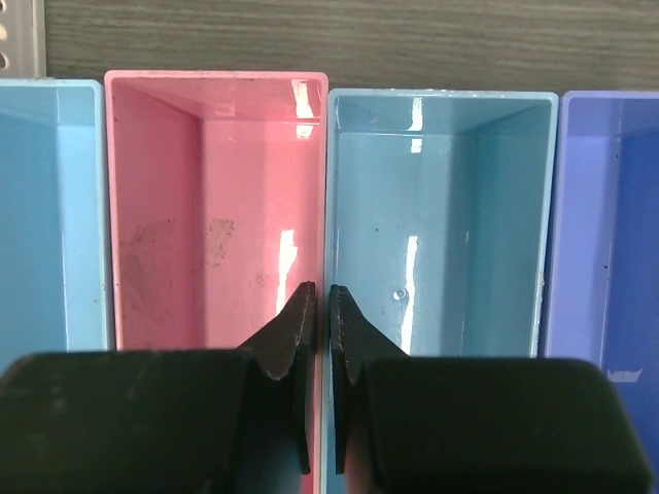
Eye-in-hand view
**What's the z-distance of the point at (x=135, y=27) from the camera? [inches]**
~7.8 in

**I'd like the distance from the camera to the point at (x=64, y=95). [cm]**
~15.1 cm

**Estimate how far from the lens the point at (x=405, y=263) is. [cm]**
~20.0 cm

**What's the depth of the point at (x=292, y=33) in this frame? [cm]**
~19.6 cm

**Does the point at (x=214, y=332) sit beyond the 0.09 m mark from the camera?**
yes

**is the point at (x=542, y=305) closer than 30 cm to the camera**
yes

